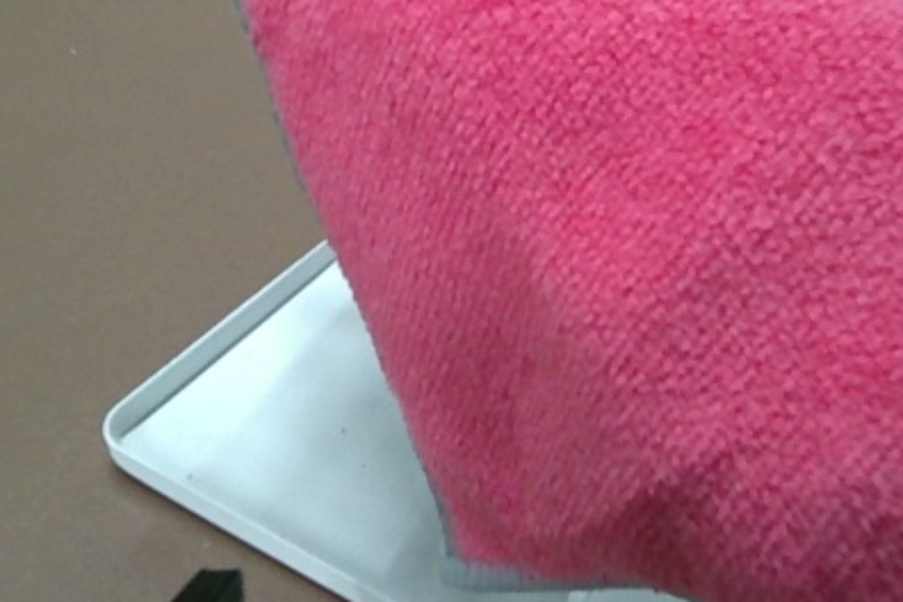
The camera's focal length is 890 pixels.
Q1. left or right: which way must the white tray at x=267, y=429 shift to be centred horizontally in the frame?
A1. right

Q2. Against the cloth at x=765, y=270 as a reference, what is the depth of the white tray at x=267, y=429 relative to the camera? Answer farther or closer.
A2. farther

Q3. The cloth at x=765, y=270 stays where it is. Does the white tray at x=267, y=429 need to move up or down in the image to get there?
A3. up

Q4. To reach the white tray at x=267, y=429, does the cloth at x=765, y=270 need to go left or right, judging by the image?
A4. left

